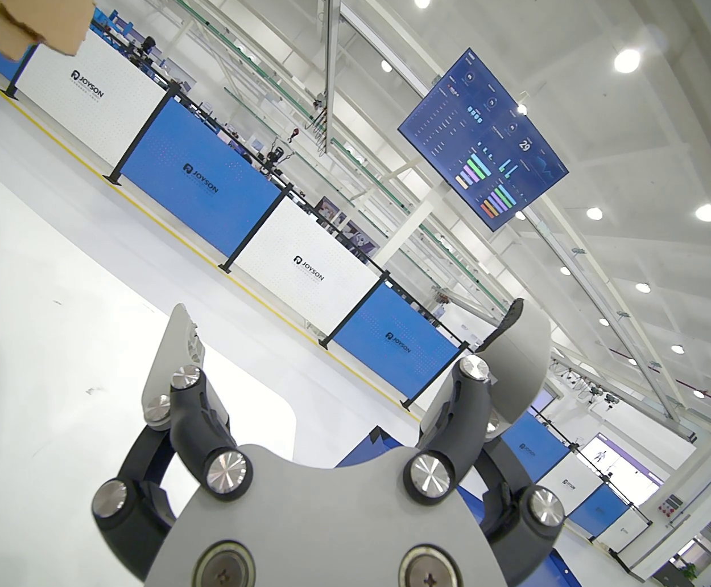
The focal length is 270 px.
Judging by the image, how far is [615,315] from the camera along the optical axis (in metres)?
4.714

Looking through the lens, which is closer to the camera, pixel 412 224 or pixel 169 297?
pixel 169 297

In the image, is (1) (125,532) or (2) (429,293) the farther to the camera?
(2) (429,293)

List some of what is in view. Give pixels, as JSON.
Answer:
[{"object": "carton", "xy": [41, 19]}]

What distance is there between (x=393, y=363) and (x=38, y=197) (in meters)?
3.452

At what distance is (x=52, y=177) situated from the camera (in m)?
1.779

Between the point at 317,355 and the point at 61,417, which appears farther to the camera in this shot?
the point at 317,355

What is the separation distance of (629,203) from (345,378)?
4.429 metres

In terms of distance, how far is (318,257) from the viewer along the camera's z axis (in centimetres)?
300.1

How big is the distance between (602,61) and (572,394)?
5.765 meters

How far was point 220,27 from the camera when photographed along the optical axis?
4208 mm

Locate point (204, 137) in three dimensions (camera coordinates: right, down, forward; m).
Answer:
(-1.511, -1.536, 2.532)

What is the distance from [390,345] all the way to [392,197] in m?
3.097

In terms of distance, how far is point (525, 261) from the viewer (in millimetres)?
5517

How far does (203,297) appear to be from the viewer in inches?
82.51

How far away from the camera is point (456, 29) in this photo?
3.071 metres

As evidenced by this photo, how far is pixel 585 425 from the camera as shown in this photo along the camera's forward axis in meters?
5.444

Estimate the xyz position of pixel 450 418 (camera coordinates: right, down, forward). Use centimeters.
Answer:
(2.5, 3.4, 7.4)
